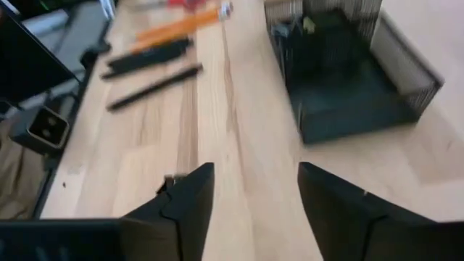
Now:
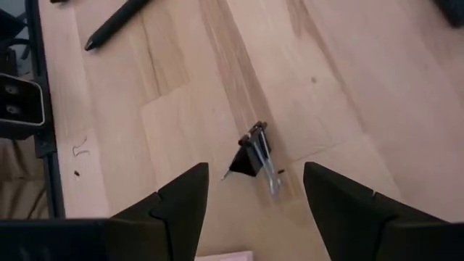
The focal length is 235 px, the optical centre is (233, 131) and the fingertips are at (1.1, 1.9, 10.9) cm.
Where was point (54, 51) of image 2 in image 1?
[87, 105]
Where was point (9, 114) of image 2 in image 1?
[42, 135]
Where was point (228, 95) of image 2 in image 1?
[178, 157]
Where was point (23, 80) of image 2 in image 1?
[60, 118]
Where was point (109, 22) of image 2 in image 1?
[126, 97]
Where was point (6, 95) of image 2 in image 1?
[47, 123]
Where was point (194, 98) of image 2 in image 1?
[158, 154]
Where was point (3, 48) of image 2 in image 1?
[59, 97]
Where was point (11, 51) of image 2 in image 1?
[62, 99]
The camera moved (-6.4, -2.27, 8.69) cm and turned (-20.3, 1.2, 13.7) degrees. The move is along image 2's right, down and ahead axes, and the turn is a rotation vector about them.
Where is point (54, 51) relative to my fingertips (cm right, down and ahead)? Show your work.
Same point in image 1: (87, 105)
Lens distortion: small
With the camera's turn undone = (87, 105) rotated by (20.3, -1.2, -13.7) degrees = (55, 55)
Parallax in y = 55 - 51 = 4 px, too small to triangulate
Estimated depth ≈ 22.5 cm
Right of the camera ≈ -17.4 cm
Down from the camera ≈ -7.8 cm
Offset = (right, down, depth) - fingertips = (-17.4, -7.8, 22.5) - (1.1, 1.9, 10.9) = (-18.5, -9.7, 11.6) cm
If I closed now, would that point be between the fingertips? no
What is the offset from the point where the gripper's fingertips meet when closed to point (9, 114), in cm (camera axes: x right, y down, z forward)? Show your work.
Same point in image 1: (42, 135)
Lens distortion: small
With the camera's turn undone = (42, 135) rotated by (20.3, -1.2, -13.7) degrees = (26, 98)
Parallax in x = 26 - 9 = 17 px
Pixels from centre = 26 - 233 = -207 px
Depth = (focal length * move right - pixels from centre * move ahead) / parallax = (235 * (-6.4) - (-207) * 8.69) / 17 = (-1504 - (-1798.83)) / 17 = 294.83 / 17 = 17.3 cm
Right of the camera ≈ -16.7 cm
Down from the camera ≈ -1.3 cm
Offset = (right, down, depth) - fingertips = (-16.7, -1.3, 17.3) - (1.1, 1.9, 10.9) = (-17.8, -3.2, 6.4) cm
If I closed now, would that point be between the fingertips? no
